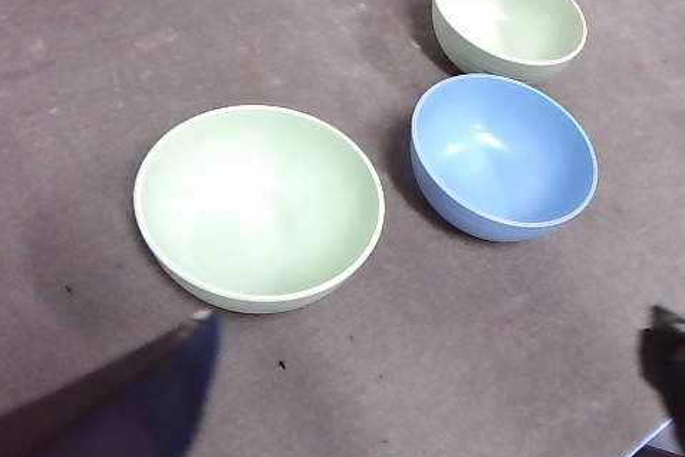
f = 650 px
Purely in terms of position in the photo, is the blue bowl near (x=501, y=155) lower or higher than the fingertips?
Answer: Higher.
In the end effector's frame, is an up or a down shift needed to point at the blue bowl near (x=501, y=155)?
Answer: Down.
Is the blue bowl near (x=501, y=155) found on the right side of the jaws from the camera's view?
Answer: Yes.
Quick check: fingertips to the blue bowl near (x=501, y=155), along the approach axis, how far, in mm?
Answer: 375 mm.
